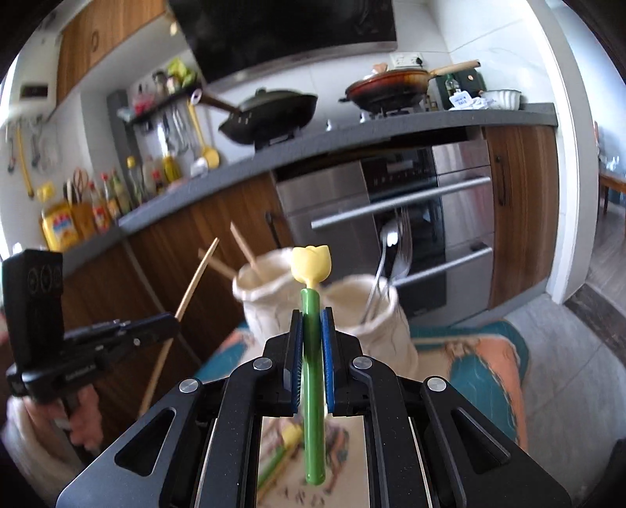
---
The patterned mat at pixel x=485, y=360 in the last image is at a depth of 20 cm.
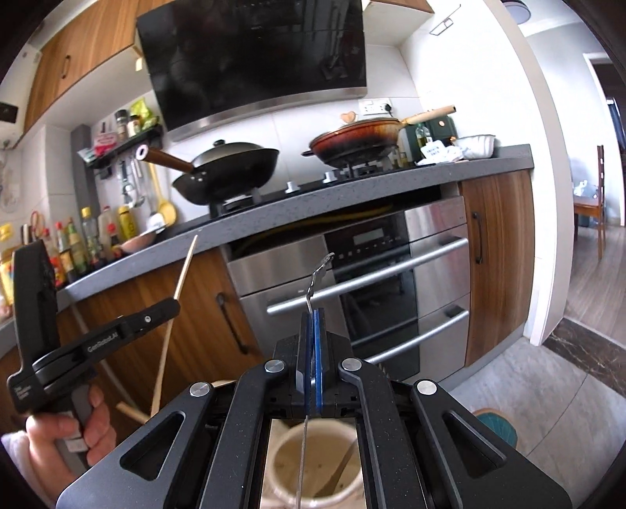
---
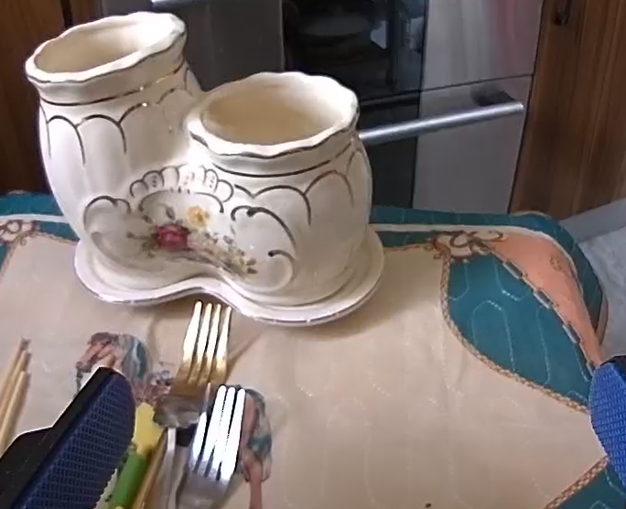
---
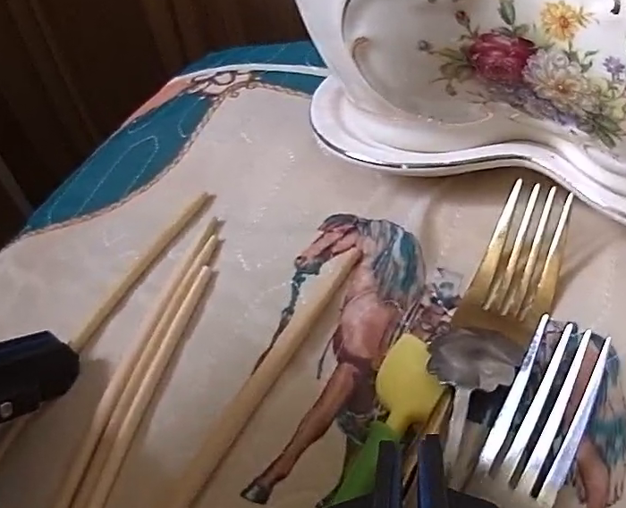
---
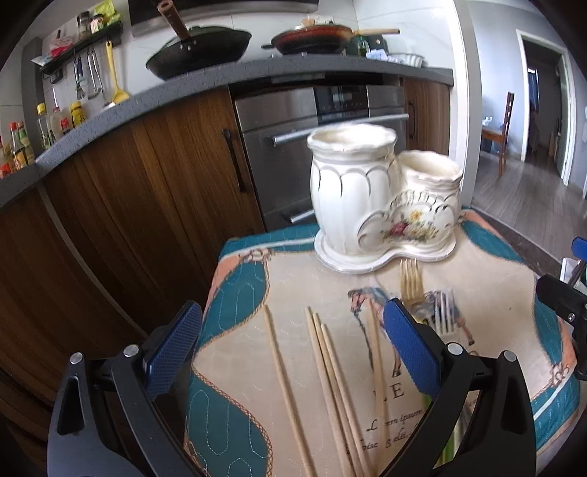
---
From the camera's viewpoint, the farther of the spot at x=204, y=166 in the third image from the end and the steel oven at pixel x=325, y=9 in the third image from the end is the steel oven at pixel x=325, y=9 in the third image from the end.
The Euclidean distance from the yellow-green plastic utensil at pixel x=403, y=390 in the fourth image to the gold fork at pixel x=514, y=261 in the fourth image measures 6 cm.
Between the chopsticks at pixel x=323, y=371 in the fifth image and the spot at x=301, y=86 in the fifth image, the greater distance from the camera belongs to the spot at x=301, y=86 in the fifth image.
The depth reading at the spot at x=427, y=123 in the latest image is 71 cm.
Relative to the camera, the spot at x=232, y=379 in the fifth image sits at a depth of 17 cm.
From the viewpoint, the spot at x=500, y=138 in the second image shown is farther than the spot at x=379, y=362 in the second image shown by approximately 11 cm.
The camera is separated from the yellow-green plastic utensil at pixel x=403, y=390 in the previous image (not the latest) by 14 cm.
